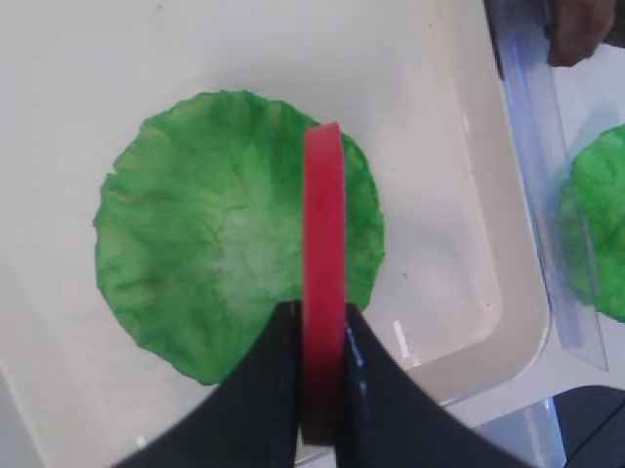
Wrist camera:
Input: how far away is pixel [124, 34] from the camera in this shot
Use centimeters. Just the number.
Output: 19.9
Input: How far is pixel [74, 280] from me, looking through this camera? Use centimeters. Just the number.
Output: 20.9
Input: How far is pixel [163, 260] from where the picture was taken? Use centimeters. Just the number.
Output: 19.4
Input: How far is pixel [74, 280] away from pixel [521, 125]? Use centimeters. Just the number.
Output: 21.0
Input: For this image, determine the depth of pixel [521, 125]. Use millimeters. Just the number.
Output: 219
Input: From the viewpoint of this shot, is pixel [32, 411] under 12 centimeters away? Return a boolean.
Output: false
